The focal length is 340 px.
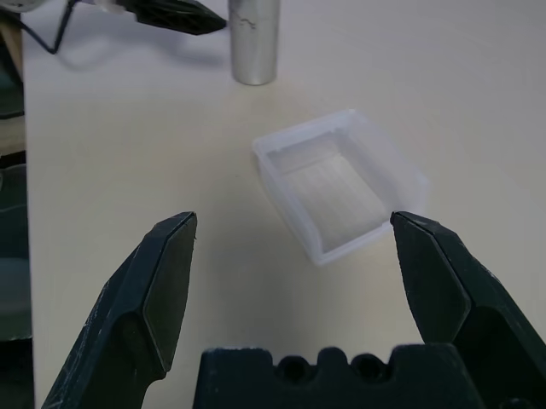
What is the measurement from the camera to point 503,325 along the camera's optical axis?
72 mm

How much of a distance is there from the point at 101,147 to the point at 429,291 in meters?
0.307

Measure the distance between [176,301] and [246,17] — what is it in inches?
12.71

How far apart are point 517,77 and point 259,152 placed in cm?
33.6

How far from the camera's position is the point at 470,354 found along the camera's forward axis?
0.080 m

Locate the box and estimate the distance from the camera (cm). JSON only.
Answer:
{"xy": [337, 182], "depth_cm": 29.1}

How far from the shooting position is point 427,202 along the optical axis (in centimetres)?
28.0

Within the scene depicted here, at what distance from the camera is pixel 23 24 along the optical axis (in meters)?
0.413

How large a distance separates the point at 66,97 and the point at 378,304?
0.368 meters

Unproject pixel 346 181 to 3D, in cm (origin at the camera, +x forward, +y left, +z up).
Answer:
(29.1, -6.7, 1.9)

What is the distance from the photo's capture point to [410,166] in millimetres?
283

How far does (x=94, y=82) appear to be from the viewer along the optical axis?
1.229 feet

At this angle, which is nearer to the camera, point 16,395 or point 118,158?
point 118,158

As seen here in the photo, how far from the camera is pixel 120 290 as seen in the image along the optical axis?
0.077 m

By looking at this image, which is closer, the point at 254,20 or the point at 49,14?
the point at 254,20

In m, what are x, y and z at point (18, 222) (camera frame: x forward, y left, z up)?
(1.028, 0.776, -0.059)

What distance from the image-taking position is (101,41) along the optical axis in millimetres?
429

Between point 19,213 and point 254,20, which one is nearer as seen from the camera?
point 254,20
